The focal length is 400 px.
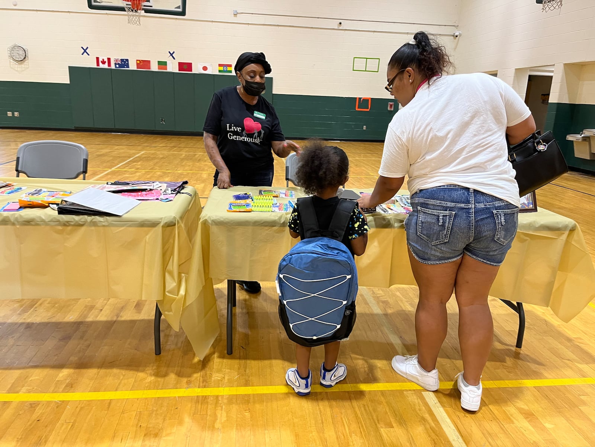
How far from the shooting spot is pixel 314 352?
2104 millimetres

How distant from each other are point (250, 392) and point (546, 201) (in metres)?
5.64

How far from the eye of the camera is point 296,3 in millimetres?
10852

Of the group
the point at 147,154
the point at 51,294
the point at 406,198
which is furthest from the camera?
the point at 147,154

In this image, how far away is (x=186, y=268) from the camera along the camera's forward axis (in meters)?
1.86

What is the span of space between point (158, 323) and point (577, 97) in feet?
31.3

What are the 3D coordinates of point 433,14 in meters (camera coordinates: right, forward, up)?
(3.84, 11.35, 5.88)

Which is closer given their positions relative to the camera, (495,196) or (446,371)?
(495,196)

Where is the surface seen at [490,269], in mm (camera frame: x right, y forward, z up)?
(763, 1592, -180)

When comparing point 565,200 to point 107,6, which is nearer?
point 565,200

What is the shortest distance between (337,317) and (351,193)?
851 mm

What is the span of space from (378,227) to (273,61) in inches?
409

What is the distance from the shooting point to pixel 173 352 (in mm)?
2059

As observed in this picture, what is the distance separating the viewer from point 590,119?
7965 millimetres

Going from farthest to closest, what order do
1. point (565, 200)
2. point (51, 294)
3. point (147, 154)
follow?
point (147, 154) > point (565, 200) > point (51, 294)

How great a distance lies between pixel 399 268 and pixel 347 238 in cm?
57

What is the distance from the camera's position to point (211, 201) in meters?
2.09

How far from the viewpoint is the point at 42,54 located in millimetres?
10586

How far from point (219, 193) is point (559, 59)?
8.78 meters

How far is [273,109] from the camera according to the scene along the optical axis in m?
2.69

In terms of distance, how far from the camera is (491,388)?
6.21 ft

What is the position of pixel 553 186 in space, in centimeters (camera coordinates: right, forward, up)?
(455, 716, 67)

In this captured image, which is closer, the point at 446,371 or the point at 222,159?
the point at 446,371
